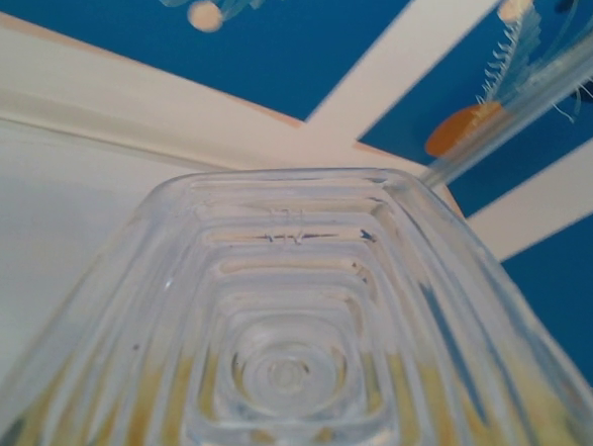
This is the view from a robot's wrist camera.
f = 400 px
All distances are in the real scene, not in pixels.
For the log: distance between the spot at pixel (x=206, y=139) and the spot at pixel (x=38, y=48)?
24.5 centimetres.
In terms of distance from the camera, does the spot at pixel (x=385, y=126) exceed the spot at pixel (x=206, y=139)? Return a boolean.
True
how far away is the spot at pixel (x=427, y=126) from the camera in this shot
76.0 centimetres.
